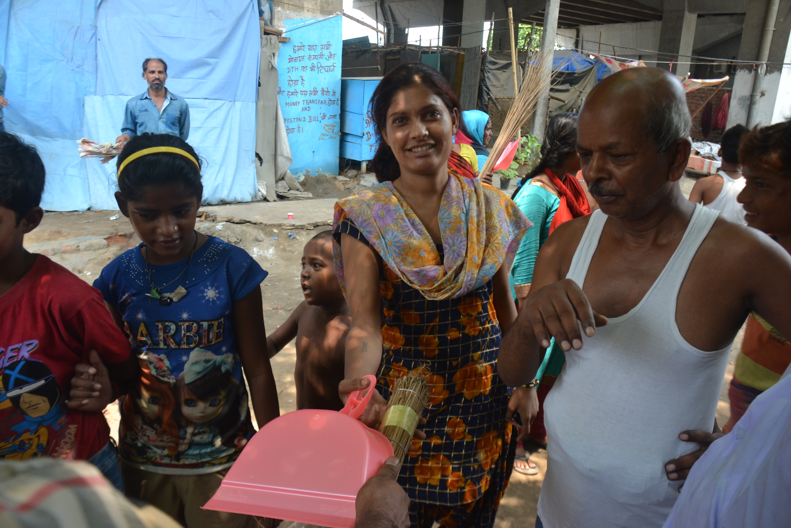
The yellow headband @ (155, 151) has a depth from the camera of 140 centimetres.
The floral dupatta @ (460, 232) has a depth from the camera of 141 centimetres.
The straw broom @ (521, 107) has a depth from the camera of 300 centimetres.
